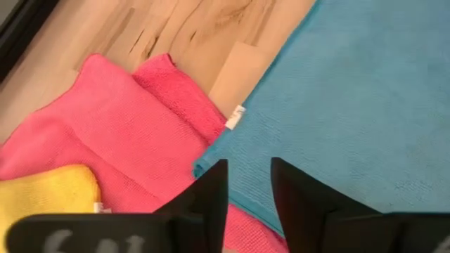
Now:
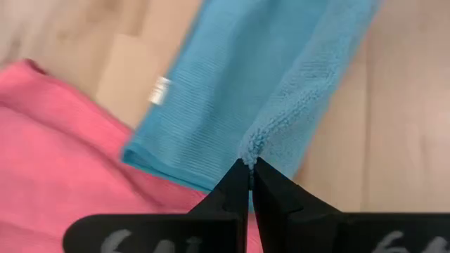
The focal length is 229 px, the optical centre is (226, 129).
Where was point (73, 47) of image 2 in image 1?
[199, 47]
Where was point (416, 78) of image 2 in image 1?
out of view
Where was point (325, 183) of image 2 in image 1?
hidden
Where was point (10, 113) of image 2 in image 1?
[148, 95]
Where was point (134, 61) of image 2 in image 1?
[247, 69]
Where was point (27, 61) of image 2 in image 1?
[167, 55]
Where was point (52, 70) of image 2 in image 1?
[179, 64]
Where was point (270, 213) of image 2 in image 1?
on the gripper
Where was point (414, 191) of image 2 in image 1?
out of view
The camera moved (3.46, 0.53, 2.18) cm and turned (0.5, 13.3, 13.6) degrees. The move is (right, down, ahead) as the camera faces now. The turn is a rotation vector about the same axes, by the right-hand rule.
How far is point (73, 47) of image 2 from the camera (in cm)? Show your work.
Match in image 1: (199, 47)
Lens distortion: small
Without the rotation = (199, 47) rotated by (-0.5, -13.3, -13.6) degrees = (123, 60)
Disparity in x = 123 - 73 = 50 px
Pixels from centre = 123 - 226 = -103 px
Depth = (focal length × move right - pixels from centre × move ahead) / disparity = (229 × 3.46 - (-103) × 2.18) / 50 = (792.34 - (-224.54)) / 50 = 1016.88 / 50 = 20.3 cm
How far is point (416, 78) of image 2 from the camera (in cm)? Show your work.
Match in image 1: out of view, so can't triangulate
Depth by eye ≈ 18.8 cm
